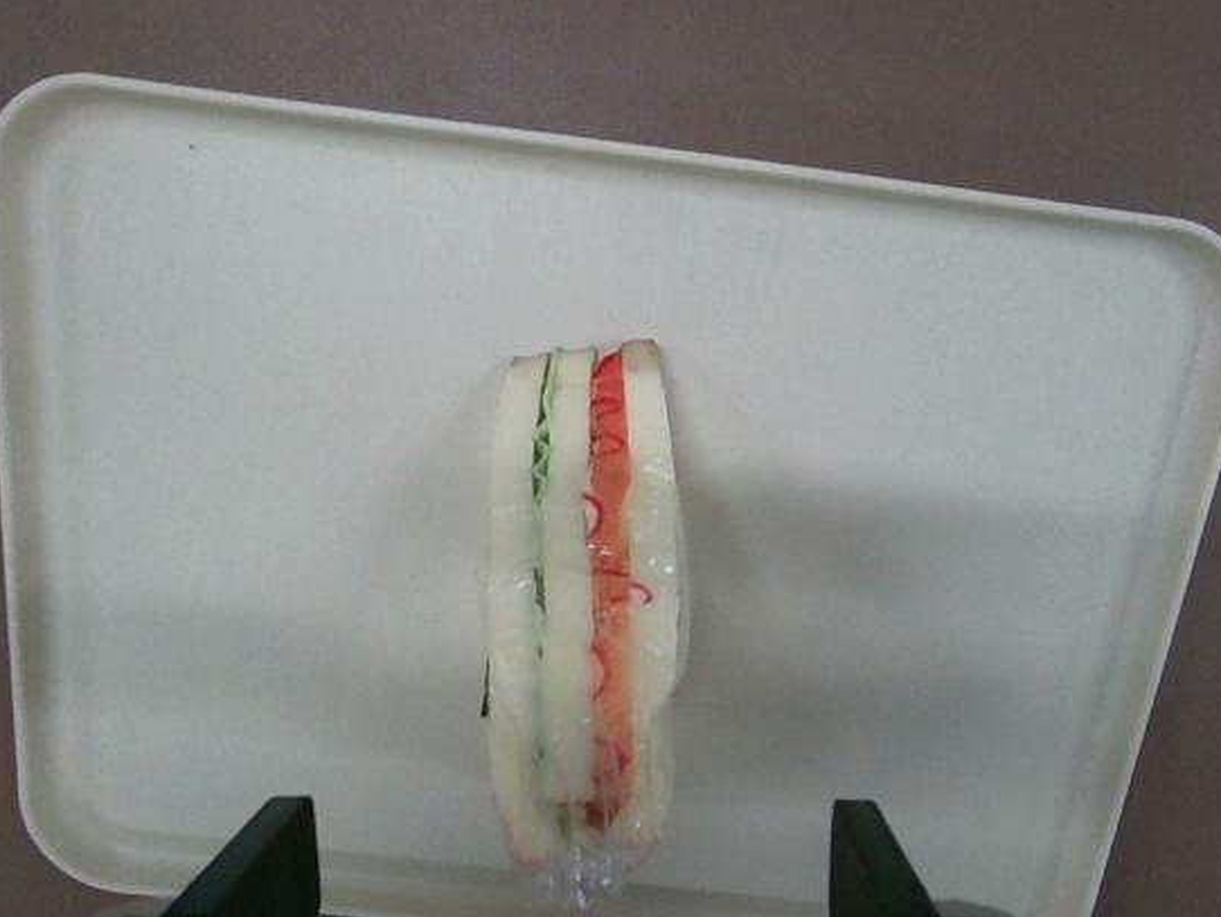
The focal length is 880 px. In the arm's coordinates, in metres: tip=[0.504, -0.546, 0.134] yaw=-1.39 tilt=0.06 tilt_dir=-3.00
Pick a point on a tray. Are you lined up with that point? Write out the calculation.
Tray: pixel (215, 431)
Spot straight below the gripper: (591, 729)
Gap right in the image ≈ -0.123 m
Gap up in the image ≈ 0.059 m
Image right, in the arm's axes = (cos(yaw), sin(yaw)) = (cos(-1.39), sin(-1.39)) = (0.180, -0.984)
Image up, in the arm's axes = (-sin(yaw), cos(yaw)) = (0.984, 0.180)
Move = gap right × image right + gap up × image up = -0.123 × (0.180, -0.984) + 0.059 × (0.984, 0.180) = (0.036, 0.132) m
Target = tip + move = (0.504, -0.546) + (0.036, 0.132) = (0.540, -0.414) m
Distance to move = √(0.036² + 0.132²) = 0.137 m
Lined up (within 0.02 m)? 0.137 ≥ 0.02, so no
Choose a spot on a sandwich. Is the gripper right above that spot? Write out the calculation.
Sandwich: pixel (577, 613)
Spot straight below the gripper: (591, 729)
Gap right in the image ≈ -0.003 m
Gap up in the image ≈ 0.021 m
Image right, in the arm's axes = (cos(yaw), sin(yaw)) = (cos(-1.39), sin(-1.39)) = (0.180, -0.984)
Image up, in the arm's axes = (-sin(yaw), cos(yaw)) = (0.984, 0.180)
Move = gap right × image right + gap up × image up = -0.003 × (0.180, -0.984) + 0.021 × (0.984, 0.180) = (0.020, 0.007) m
Target = tip + move = (0.504, -0.546) + (0.020, 0.007) = (0.524, -0.539) m
Distance to move = √(0.020² + 0.007²) = 0.021 m
Lined up (within 0.02 m)? 0.021 ≥ 0.02, so no
